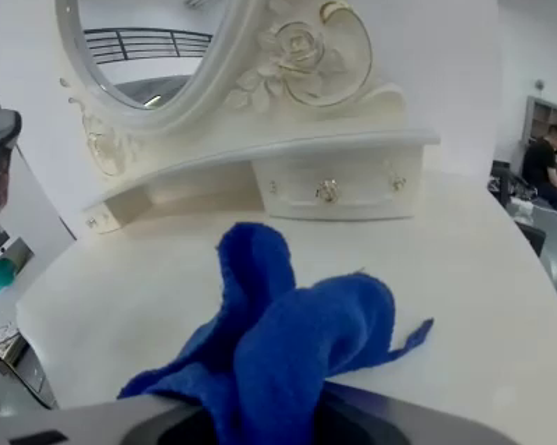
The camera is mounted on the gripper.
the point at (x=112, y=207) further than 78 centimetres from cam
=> no
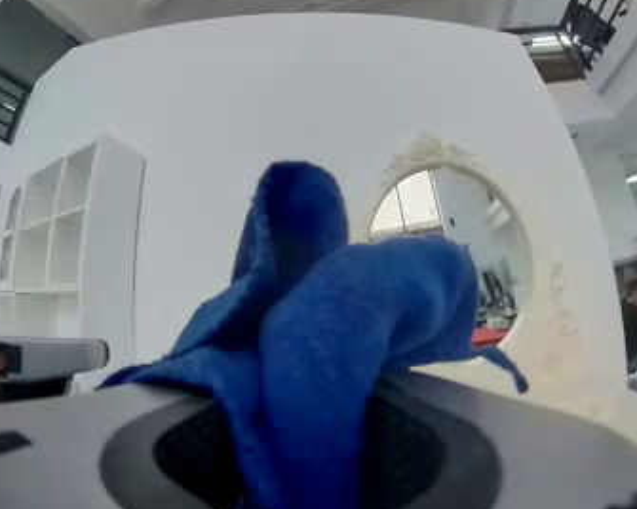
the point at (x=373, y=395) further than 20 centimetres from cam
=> no
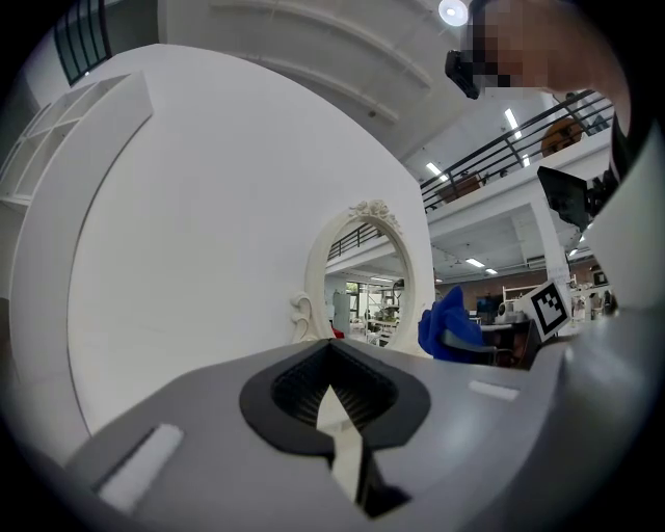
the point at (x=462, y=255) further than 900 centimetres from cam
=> no
